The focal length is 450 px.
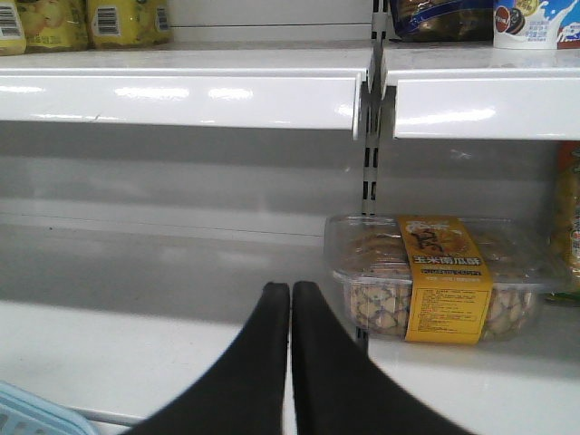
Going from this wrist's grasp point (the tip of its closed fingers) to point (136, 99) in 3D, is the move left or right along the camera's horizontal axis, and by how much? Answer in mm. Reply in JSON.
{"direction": "left", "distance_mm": 92}

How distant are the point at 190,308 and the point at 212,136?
25.1cm

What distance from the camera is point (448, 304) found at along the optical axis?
44.0cm

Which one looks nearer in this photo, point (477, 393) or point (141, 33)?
point (477, 393)

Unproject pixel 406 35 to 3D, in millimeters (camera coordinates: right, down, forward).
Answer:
(119, -168, 455)

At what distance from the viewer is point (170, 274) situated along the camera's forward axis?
0.629m

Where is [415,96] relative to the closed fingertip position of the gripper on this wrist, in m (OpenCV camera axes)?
(0.061, -0.081, 0.098)

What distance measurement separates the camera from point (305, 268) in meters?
0.630

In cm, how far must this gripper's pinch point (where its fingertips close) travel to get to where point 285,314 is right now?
2.4

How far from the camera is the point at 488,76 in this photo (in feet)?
0.705

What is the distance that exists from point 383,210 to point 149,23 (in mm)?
392

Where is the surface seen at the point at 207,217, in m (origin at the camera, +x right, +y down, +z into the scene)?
(-0.130, 0.024, 0.715)

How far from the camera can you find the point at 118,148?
2.296 ft

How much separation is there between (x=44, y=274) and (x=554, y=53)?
0.650 metres

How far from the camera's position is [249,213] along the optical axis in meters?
0.697

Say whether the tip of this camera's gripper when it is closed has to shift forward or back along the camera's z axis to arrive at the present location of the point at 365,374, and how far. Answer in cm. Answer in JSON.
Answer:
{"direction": "back", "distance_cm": 4.6}

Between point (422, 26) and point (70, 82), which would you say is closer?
point (70, 82)

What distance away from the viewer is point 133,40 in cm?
49.6

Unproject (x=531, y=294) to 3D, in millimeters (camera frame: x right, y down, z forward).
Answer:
(234, 89, 435)

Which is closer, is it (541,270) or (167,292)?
(541,270)

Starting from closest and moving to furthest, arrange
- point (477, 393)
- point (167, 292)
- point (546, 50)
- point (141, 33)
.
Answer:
point (546, 50) < point (477, 393) < point (141, 33) < point (167, 292)

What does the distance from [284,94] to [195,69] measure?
5.8cm

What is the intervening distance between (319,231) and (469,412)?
33.6cm

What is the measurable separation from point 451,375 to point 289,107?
0.329m

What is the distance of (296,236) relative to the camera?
2.263ft

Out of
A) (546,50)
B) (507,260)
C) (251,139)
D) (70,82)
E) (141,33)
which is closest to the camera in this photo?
(70,82)

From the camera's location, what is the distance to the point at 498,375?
1.428 ft
